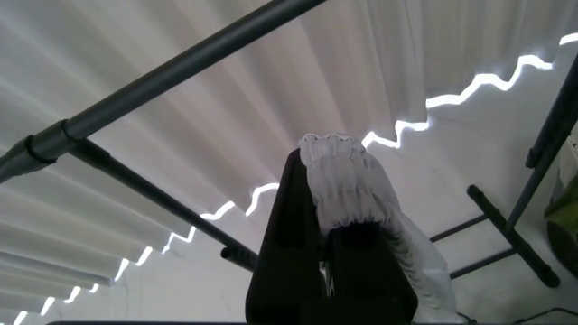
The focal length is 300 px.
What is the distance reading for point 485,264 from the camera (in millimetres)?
1043

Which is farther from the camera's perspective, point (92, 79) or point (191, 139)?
point (191, 139)

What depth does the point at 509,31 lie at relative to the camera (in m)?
1.187

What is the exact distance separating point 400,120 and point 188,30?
1.025 m

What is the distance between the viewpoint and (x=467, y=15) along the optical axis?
1.099 m

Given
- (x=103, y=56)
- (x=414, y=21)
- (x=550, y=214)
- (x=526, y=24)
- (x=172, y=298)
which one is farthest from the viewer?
(x=172, y=298)

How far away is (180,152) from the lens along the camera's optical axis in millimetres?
1183

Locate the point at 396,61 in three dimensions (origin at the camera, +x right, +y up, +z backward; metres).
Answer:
(0.430, 0.406, -1.164)

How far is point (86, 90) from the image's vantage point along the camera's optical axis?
909 mm

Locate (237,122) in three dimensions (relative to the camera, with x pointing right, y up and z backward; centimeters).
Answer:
(-20.5, 16.6, -117.9)

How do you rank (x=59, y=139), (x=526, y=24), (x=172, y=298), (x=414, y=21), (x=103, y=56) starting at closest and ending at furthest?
(x=59, y=139) < (x=103, y=56) < (x=414, y=21) < (x=526, y=24) < (x=172, y=298)

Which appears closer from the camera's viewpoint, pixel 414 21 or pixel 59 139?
pixel 59 139

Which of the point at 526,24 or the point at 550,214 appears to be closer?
the point at 550,214

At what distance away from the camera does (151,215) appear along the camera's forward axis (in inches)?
56.21

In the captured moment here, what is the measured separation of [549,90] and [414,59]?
673mm

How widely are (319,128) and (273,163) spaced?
285mm

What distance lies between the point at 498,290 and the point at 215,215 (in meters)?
1.277

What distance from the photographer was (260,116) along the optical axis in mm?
1194

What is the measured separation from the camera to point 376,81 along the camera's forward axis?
3.930 feet

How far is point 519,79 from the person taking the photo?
136.6cm

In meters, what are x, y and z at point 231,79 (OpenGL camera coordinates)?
(-0.202, 0.296, -1.034)

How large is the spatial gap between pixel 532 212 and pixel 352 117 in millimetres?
764

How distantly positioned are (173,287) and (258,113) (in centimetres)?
100.1
